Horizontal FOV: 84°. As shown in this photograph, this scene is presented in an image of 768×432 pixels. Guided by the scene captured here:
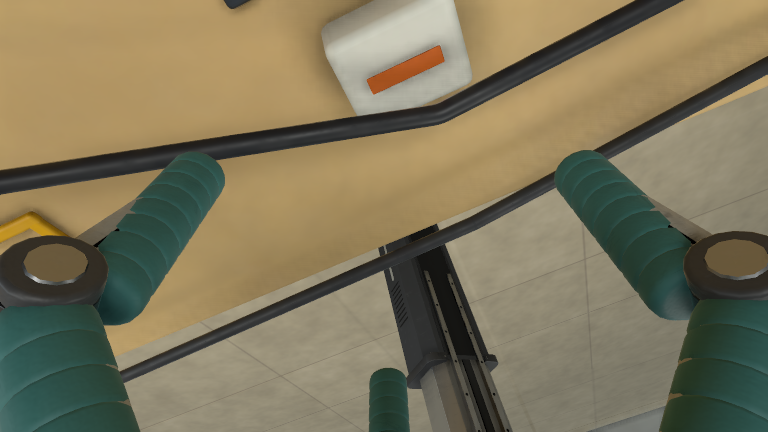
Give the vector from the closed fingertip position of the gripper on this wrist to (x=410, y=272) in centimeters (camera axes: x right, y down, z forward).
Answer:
(5.4, 10.7, 76.3)

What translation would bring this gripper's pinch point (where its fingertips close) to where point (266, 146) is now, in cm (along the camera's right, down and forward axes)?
(-8.4, -6.1, 16.7)

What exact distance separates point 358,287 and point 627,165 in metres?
1.289

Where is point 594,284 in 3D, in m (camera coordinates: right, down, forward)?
(1.194, 0.389, 2.410)

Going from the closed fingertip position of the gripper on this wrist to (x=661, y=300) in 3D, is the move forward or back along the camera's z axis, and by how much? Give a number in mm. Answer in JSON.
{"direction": "back", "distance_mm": 56}

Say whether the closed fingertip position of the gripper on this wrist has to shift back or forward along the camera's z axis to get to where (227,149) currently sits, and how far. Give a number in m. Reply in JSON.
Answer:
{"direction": "forward", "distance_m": 0.162}

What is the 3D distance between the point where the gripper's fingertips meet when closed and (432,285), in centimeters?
76.3

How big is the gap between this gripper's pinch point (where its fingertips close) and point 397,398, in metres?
0.054

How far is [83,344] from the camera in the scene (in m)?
0.060

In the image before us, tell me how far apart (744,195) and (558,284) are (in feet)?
3.201

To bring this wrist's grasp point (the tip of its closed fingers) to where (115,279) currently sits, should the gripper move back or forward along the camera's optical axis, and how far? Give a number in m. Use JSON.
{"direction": "back", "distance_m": 0.059}

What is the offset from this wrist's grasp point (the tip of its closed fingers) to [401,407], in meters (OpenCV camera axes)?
(0.004, 0.053, 0.015)

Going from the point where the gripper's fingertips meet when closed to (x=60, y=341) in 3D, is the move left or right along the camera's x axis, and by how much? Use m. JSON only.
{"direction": "left", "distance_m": 0.046}

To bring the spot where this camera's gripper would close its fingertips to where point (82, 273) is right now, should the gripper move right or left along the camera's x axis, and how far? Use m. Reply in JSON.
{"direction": "left", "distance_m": 0.048}

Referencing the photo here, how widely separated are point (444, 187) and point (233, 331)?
0.301 metres

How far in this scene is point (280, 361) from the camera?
7.679ft

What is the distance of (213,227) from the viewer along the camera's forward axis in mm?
462

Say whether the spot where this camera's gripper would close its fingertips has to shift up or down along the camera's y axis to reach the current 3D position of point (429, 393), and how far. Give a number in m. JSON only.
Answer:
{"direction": "down", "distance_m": 0.301}

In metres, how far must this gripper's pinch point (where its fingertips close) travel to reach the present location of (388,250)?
0.845

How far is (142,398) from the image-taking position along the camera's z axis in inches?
91.89
